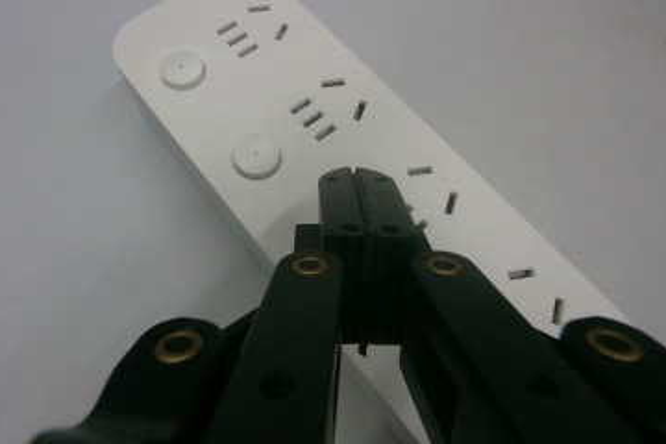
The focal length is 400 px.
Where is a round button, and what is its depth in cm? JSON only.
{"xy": [182, 69], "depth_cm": 13.2}
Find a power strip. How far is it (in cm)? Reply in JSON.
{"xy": [274, 111], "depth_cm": 13.0}
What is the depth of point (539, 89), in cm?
17.6
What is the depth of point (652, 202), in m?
0.159
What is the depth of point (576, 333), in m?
0.062
